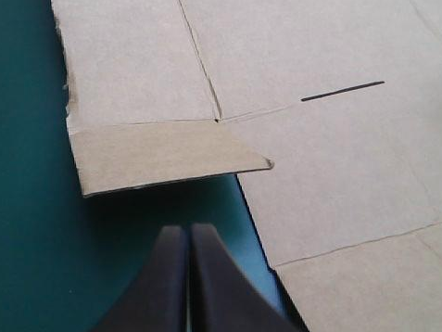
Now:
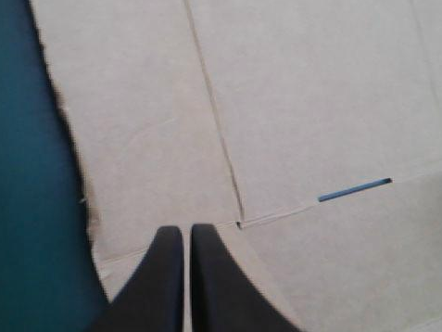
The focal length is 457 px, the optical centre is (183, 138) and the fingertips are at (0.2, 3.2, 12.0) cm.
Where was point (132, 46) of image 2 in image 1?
out of view
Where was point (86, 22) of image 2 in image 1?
out of view
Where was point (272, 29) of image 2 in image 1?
out of view
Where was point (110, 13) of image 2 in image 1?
out of view
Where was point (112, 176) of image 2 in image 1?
[92, 71]
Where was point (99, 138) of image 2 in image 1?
[84, 46]
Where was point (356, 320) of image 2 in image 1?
[364, 207]
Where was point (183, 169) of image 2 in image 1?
[161, 74]
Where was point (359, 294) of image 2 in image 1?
[363, 181]
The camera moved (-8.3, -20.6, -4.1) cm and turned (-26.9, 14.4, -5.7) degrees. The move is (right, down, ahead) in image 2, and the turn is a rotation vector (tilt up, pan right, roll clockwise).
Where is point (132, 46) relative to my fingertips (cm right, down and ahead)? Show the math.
Match in image 1: out of view, so can't triangulate
Depth by eye ~ 29.2 cm
Right of the camera = (x - centre x) * depth / focal length = (132 - 183) * 29.2 / 457 = -3.3 cm
Down from the camera = (y - centre y) * depth / focal length = (46 - 138) * 29.2 / 457 = -5.9 cm
Offset = (right, down, depth) - fingertips = (-3.3, -5.9, 29.2) - (0.2, 3.2, 12.0) = (-3.5, -9.1, 17.2) cm
Between the fingers? no
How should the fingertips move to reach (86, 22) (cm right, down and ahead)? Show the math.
Match in image 1: out of view, so can't triangulate
Depth by eye ~ 28.6 cm
Right of the camera = (x - centre x) * depth / focal length = (86 - 183) * 28.6 / 457 = -6.1 cm
Down from the camera = (y - centre y) * depth / focal length = (22 - 138) * 28.6 / 457 = -7.3 cm
Offset = (right, down, depth) - fingertips = (-6.1, -7.3, 28.6) - (0.2, 3.2, 12.0) = (-6.3, -10.5, 16.6) cm
Between the fingers? no
